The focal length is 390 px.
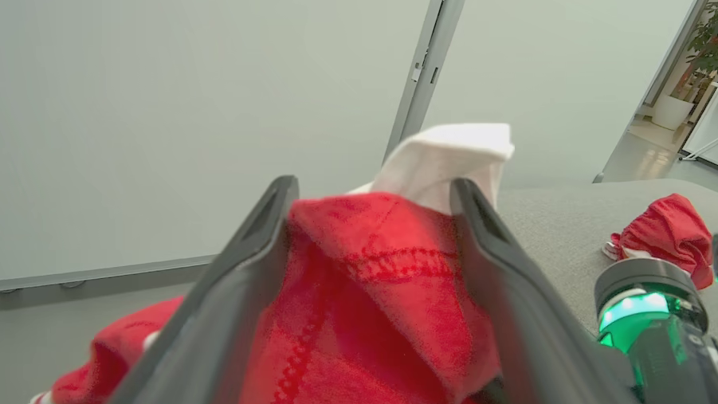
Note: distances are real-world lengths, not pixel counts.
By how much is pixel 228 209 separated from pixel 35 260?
1.061 ft

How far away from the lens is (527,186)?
120.9 cm

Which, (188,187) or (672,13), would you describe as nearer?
(188,187)

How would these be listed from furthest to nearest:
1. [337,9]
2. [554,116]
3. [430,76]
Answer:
[554,116], [430,76], [337,9]

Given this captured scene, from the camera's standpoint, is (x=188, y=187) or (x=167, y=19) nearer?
(x=167, y=19)

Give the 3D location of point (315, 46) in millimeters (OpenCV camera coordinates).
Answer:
(-76, -273, 673)

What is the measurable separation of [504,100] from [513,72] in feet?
0.224

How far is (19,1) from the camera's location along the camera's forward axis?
461mm

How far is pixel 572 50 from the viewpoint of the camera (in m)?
0.990

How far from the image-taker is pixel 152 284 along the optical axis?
79.8 centimetres

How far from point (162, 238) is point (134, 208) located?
0.081 m

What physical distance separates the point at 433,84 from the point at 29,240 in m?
0.804

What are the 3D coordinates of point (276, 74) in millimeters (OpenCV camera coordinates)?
(-143, -222, 667)

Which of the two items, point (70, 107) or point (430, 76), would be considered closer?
point (70, 107)

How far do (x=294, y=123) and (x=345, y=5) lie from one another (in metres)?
0.226

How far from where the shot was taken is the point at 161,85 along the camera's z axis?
0.590 metres

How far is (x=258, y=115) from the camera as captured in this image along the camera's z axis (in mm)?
690

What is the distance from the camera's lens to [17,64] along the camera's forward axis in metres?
0.493

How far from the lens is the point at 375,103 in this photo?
31.23 inches

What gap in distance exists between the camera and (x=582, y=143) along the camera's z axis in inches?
49.03

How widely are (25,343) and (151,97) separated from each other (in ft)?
1.491

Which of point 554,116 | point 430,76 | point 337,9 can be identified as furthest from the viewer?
point 554,116

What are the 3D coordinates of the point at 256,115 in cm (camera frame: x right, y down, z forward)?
(-18.3, -15.6, 68.9)
